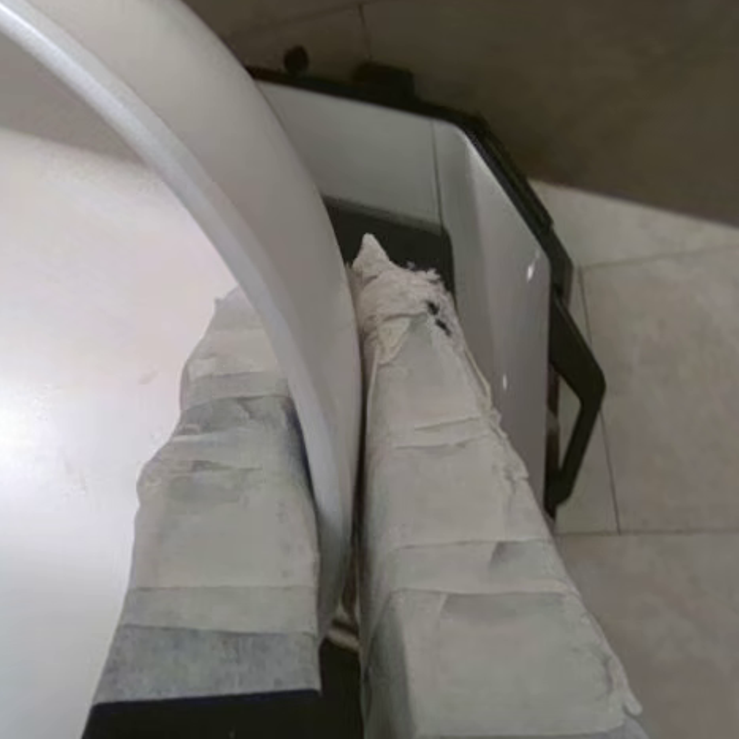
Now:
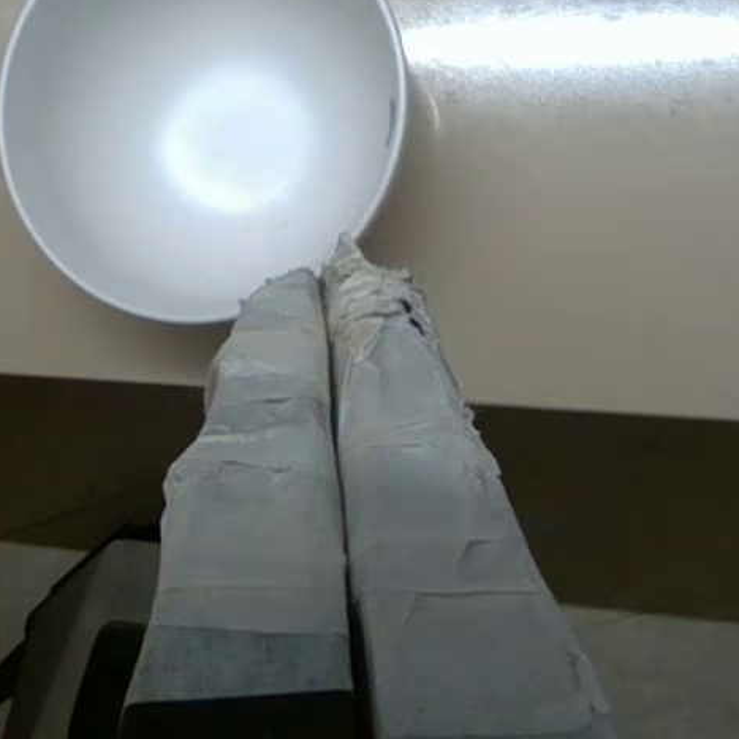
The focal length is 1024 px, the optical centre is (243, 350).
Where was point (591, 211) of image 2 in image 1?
out of view
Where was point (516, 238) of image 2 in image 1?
out of view
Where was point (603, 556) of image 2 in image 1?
out of view
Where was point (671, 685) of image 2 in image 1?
out of view
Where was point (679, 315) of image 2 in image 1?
out of view
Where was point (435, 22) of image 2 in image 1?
out of view
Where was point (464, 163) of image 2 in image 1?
out of view
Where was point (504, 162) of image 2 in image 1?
out of view
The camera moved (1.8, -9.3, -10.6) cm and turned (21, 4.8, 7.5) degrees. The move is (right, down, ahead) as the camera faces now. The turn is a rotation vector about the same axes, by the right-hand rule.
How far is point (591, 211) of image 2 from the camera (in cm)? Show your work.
In image 1: out of view, so can't triangulate
Estimated depth ~ 30.3 cm
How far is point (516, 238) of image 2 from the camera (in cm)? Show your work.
In image 1: out of view, so can't triangulate
Estimated depth ~ 30.8 cm
